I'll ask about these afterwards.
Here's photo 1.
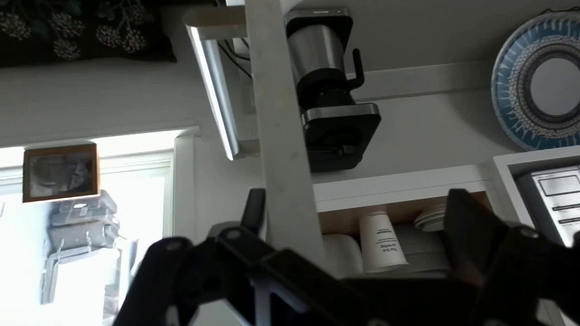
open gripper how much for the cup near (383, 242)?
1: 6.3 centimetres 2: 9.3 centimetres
1: 6.3 centimetres
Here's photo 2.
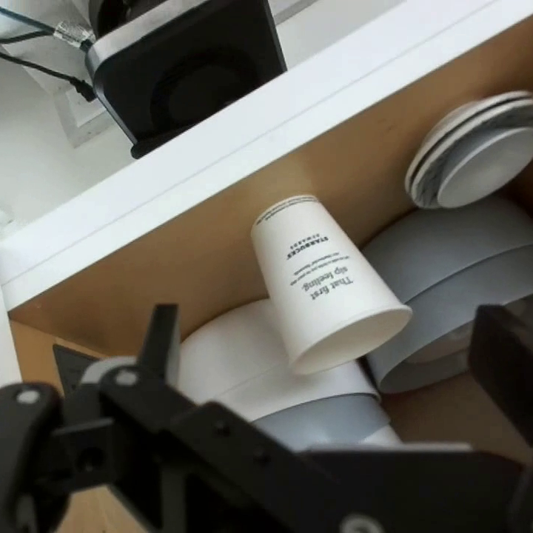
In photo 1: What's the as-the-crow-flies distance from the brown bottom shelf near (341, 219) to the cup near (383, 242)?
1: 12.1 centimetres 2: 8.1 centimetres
2: 8.1 centimetres
